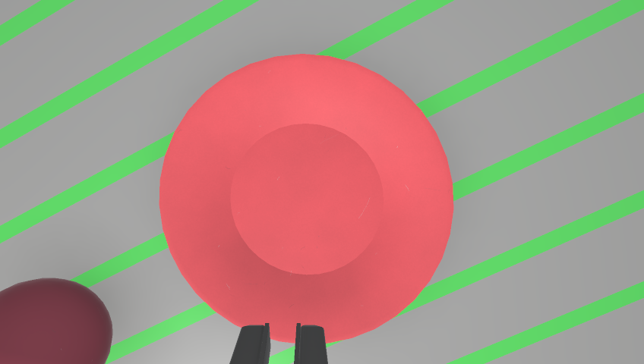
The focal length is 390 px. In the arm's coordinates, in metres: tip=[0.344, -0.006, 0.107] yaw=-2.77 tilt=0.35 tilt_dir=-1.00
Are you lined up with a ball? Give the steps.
Ball: pixel (53, 324)
Spot straight below the gripper: (311, 243)
Gap right in the image ≈ -0.116 m
Gap up in the image ≈ -0.028 m
Image right, in the arm's axes = (cos(yaw), sin(yaw)) = (cos(-2.77), sin(-2.77)) = (-0.932, -0.363)
Image up, in the arm's axes = (-sin(yaw), cos(yaw)) = (0.363, -0.932)
Move = gap right × image right + gap up × image up = -0.116 × (-0.932, -0.363) + (-0.028) × (0.363, -0.932) = (0.098, 0.068) m
New position = tip + move = (0.344, -0.006) + (0.098, 0.068) = (0.442, 0.062) m
Distance to move = √(0.098² + 0.068²) = 0.119 m
Lined up (within 0.02 m)? 0.119 ≥ 0.02, so no
